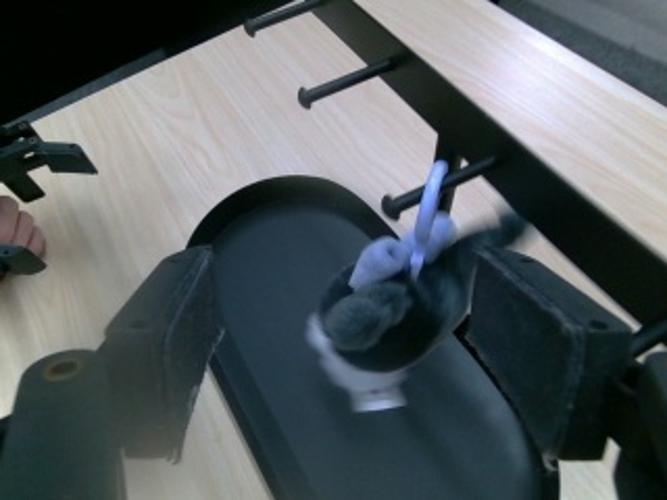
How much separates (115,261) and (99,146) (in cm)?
14.4

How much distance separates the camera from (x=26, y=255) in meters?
0.254

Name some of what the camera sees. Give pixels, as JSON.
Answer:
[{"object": "plush", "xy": [394, 313]}]

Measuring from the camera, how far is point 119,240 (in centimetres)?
37.6

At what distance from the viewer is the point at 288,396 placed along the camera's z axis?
0.298 metres

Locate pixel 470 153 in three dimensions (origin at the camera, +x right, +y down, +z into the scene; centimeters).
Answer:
(4.8, -3.4, 16.2)

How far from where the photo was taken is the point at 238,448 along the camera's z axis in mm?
285

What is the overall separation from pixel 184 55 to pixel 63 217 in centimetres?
23.1

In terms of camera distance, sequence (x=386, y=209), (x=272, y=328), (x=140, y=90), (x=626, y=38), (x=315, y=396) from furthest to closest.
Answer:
(x=626, y=38), (x=140, y=90), (x=272, y=328), (x=315, y=396), (x=386, y=209)

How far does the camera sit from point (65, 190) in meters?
0.411

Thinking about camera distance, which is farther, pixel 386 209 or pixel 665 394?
pixel 386 209

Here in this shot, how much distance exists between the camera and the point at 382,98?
1.431ft

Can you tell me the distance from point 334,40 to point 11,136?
32.5cm

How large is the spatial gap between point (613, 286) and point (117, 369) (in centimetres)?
12.6

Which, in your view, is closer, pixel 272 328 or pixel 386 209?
pixel 386 209

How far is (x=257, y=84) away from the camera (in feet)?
1.518

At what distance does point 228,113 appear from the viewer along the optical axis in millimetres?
444

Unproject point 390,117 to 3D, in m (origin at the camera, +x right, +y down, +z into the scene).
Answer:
(0.052, -0.122, 0.423)
